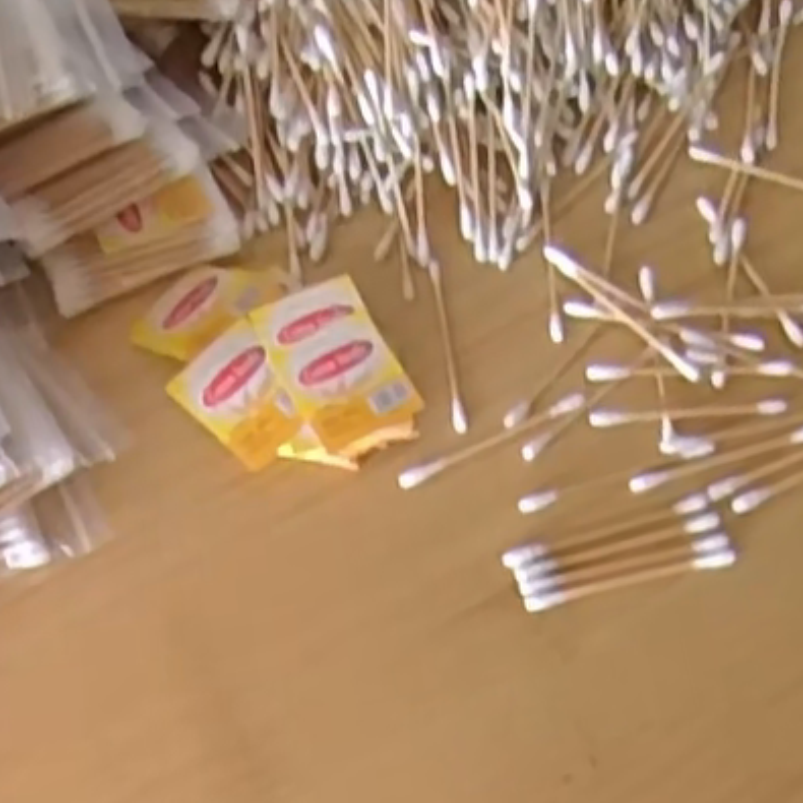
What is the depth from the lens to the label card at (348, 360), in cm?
45.9
